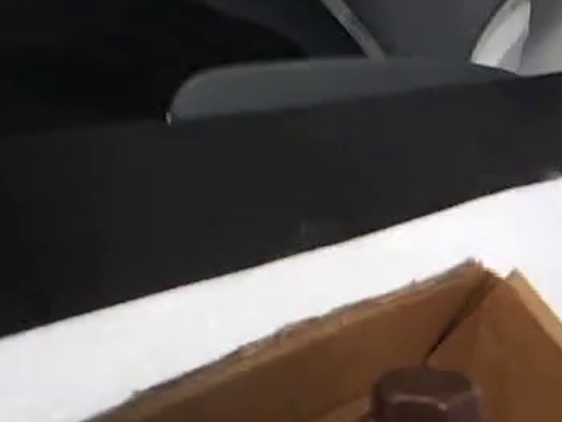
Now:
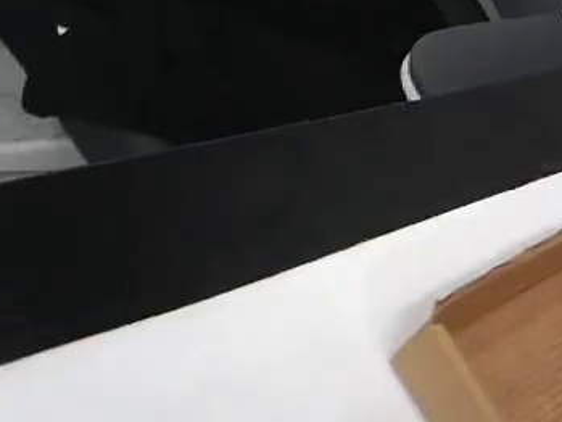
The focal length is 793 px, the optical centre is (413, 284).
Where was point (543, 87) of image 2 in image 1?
[330, 120]
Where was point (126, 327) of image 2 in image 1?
out of view
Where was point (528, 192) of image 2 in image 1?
[271, 280]
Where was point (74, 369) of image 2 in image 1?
out of view
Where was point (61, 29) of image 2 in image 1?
out of view
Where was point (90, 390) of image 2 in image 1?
out of view
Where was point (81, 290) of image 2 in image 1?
out of view
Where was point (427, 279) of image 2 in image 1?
out of view
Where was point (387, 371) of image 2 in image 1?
out of view
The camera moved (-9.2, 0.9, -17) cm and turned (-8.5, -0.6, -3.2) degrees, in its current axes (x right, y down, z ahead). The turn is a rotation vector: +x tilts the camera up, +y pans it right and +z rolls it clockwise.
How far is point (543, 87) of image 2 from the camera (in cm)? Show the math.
In image 1: (330, 120)
Lens distortion: small
With the camera's turn undone = (330, 120) rotated by (8.5, 0.6, 3.2) degrees = (348, -12)
Parallax in x = 348 - 543 = -195 px
Pixels from centre = 348 - 413 = -65 px
Depth = (focal length × move right - pixels from centre × move ahead) / parallax = (793 × (-9.2) - (-65) × (-17)) / (-195) = (-7295.6 - 1105) / (-195) = -8400.6 / (-195) = 43.1 cm
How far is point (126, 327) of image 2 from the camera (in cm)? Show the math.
In image 1: out of view, so can't triangulate
Depth by eye ≈ 27.3 cm
